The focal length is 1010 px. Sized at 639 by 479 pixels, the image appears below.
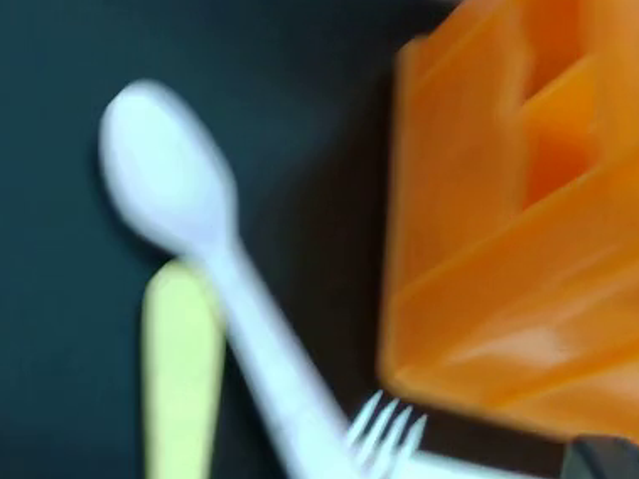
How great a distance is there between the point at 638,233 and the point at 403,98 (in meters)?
0.17

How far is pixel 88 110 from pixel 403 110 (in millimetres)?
123

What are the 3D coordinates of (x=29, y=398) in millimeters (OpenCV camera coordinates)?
(-81, 44, 278)

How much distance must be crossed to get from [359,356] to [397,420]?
0.02 metres

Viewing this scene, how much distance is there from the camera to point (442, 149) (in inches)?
13.55

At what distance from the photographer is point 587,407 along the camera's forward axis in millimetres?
315

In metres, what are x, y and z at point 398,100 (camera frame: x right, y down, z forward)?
(0.030, -0.053, 0.392)

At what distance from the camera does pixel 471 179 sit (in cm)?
31.8

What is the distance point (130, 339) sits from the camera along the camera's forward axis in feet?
0.98

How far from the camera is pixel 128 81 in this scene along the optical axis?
1.108 ft

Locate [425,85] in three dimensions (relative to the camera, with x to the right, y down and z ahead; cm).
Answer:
(3.8, -5.6, 37.6)

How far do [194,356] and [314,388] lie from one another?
3.8 cm

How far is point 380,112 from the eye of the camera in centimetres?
38.5

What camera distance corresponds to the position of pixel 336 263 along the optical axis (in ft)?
1.14

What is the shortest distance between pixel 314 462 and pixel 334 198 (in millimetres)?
101

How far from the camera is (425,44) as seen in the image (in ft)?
1.27

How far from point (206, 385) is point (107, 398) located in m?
0.03

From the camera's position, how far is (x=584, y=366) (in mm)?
284
